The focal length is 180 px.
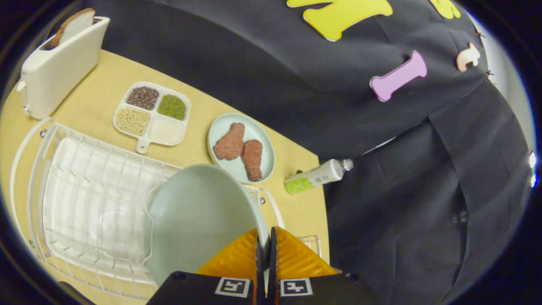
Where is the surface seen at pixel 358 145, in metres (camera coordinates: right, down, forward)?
(0.468, -0.046, 0.893)

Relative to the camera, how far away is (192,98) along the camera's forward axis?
1.528 ft

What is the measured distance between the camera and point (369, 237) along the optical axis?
29.79 inches

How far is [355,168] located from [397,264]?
27.24 inches

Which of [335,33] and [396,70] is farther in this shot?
[396,70]

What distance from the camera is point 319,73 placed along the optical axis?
1.738ft

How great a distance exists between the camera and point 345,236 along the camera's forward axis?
856 mm

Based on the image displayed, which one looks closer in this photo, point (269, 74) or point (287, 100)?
point (269, 74)

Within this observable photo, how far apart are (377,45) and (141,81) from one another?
2.339 ft

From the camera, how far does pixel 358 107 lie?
669 millimetres

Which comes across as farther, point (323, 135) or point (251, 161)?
point (323, 135)

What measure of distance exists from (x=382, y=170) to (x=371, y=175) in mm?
72

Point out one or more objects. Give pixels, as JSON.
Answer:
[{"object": "desk", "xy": [105, 77]}, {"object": "plate", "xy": [196, 221]}, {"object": "rack", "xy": [88, 204]}]

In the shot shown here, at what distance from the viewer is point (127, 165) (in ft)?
0.837

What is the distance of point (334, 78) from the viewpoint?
54.8 cm

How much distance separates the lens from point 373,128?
2.542 feet

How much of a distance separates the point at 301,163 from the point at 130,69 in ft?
2.299

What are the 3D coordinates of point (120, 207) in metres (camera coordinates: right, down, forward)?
(-0.252, 0.103, 0.210)
